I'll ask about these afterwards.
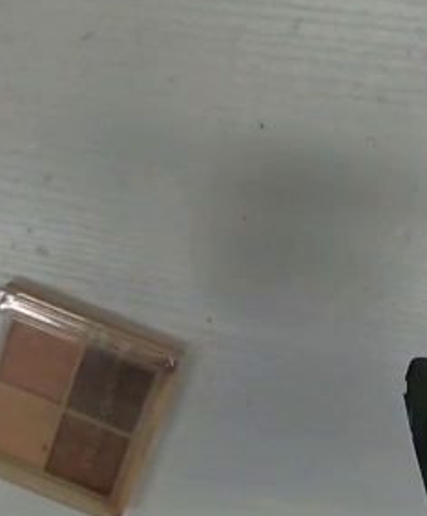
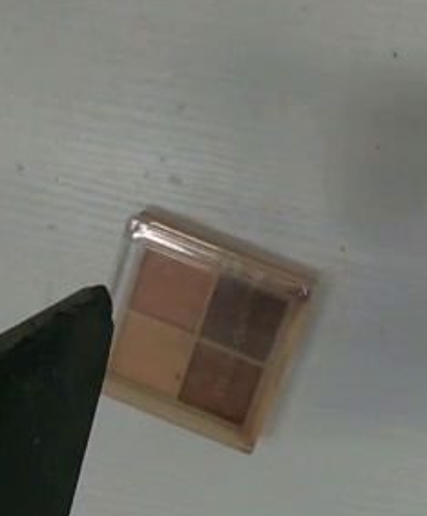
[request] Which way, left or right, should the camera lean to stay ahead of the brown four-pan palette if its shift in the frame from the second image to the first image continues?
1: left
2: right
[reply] 1
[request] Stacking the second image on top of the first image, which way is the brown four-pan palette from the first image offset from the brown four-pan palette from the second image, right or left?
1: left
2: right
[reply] 1
